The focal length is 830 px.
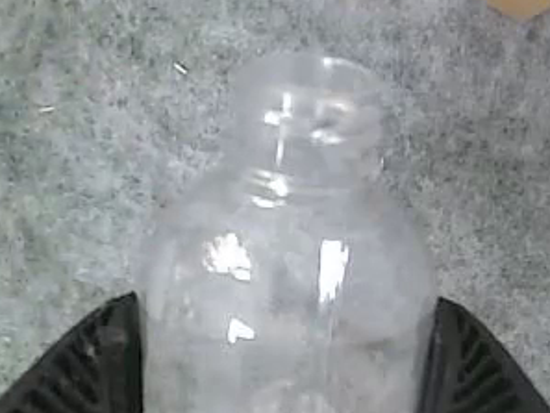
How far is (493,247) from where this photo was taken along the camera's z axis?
0.193m

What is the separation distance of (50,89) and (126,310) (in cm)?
8.9

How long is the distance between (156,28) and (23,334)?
80 mm

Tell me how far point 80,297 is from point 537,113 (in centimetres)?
11.6

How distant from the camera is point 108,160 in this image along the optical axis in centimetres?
20.1

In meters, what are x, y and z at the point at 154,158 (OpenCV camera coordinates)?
(-0.029, -0.011, 0.200)

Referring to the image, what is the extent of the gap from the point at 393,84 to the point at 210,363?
9.3 cm

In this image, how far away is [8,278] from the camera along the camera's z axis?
20.4 cm

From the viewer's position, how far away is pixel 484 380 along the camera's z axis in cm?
11.5

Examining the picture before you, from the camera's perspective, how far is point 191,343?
0.127m

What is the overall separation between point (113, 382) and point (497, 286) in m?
0.104

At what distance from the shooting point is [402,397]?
0.133 metres

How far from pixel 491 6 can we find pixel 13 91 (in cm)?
11.5

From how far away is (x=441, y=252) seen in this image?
194 millimetres

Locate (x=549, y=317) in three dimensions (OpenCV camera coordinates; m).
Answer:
(0.064, 0.026, 0.192)

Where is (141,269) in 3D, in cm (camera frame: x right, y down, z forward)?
(-3.2, 1.5, 20.1)

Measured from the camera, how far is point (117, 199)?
0.201m

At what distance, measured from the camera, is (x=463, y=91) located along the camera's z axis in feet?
0.631
